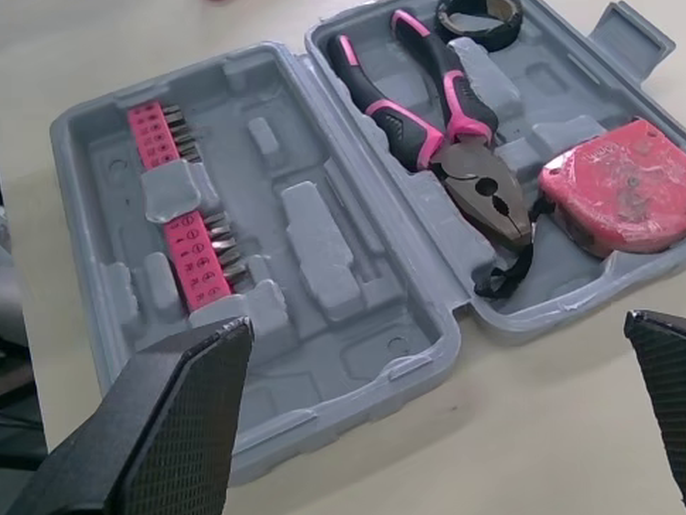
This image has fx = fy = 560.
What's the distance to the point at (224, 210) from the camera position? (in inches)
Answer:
About 9.8 in.
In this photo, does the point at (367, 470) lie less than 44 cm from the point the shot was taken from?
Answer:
Yes.
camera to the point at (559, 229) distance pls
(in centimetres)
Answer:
About 22.0 cm.
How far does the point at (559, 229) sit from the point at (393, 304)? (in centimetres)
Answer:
About 7.5 cm.
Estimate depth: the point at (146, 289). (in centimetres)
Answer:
About 22.9 cm.
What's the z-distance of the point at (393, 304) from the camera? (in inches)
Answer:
About 8.3 in.
